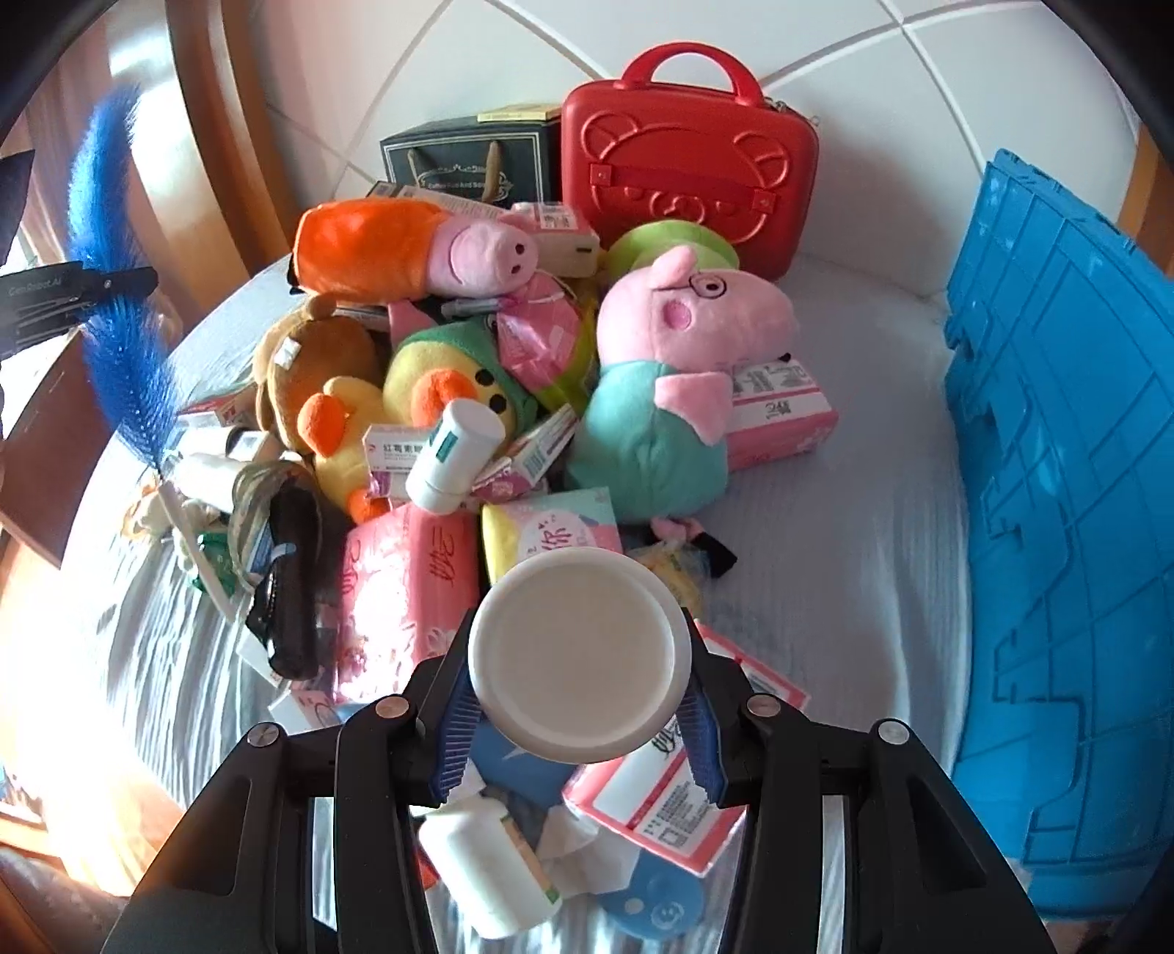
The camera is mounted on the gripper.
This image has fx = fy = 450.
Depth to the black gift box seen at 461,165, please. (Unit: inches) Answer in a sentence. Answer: The z-distance from the camera to the black gift box seen at 461,165 is 18.9 inches.
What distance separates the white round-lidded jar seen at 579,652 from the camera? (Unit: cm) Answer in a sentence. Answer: Looking through the camera, the white round-lidded jar seen at 579,652 is about 8.6 centimetres away.
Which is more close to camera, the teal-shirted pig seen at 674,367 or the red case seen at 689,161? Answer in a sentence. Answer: Checking the teal-shirted pig seen at 674,367 against the red case seen at 689,161, the one with less depth is the teal-shirted pig.
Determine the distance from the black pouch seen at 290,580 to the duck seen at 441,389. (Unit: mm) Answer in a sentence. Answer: The distance from the black pouch seen at 290,580 to the duck seen at 441,389 is 153 millimetres.
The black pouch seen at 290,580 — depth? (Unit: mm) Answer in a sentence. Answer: Measured from the camera, the black pouch seen at 290,580 is 239 millimetres away.
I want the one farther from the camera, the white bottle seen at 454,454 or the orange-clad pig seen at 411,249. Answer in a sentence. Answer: Checking the white bottle seen at 454,454 against the orange-clad pig seen at 411,249, the farther from the camera turns out to be the orange-clad pig.
